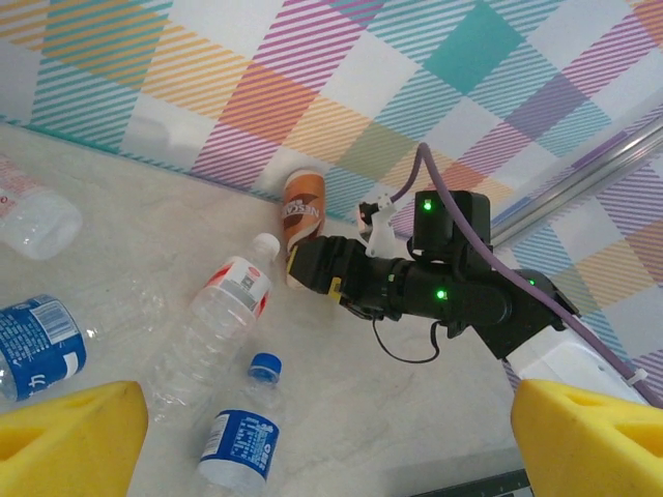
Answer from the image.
<question>Tell me how far into the scene pixel x=642, y=240 sits, measured from the camera. Answer in centimeters. A rough figure will do. Tell me briefly.</question>
<answer>Close to 64 cm.</answer>
<question>Tell me how far into the scene pixel x=235, y=210 sits, measured from the camera. Answer in centimeters. A rough figure will do. Tell me briefly.</question>
<answer>Close to 53 cm.</answer>
<question>Tell me how far into the scene pixel x=185, y=418 sits, measured from the camera. Answer in centimeters. A rough figure will do. Tell me briefly.</question>
<answer>Close to 36 cm.</answer>
<question>Tell me how far into the scene pixel x=436, y=455 sits, measured from the camera. Answer in centimeters. A rough figure will do. Tell me briefly.</question>
<answer>Close to 51 cm.</answer>
<question>Tell me how far into the scene pixel x=375, y=367 sits, measured from the camera. Answer in centimeters. A rough figure will do. Tell me briefly.</question>
<answer>Close to 53 cm.</answer>
<question>Tell me how far into the scene pixel x=67, y=407 sits, measured from the camera. Answer in centimeters. A rough figure will do. Tell me briefly.</question>
<answer>Close to 8 cm.</answer>
